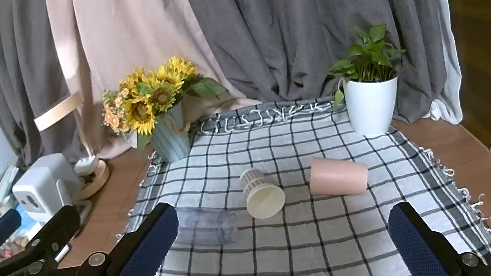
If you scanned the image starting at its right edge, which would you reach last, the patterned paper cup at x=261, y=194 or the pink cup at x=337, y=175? The patterned paper cup.
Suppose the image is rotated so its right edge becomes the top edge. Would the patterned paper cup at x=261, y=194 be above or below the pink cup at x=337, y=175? Below.
